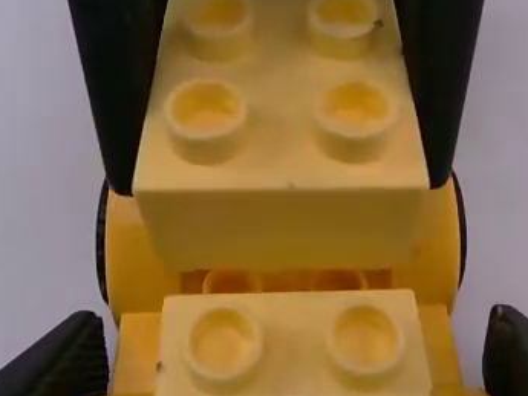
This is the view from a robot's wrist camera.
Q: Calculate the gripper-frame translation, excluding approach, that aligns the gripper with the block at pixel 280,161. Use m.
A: Go 0.001 meters left and 0.038 meters up.
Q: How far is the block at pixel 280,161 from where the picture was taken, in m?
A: That's 0.070 meters.
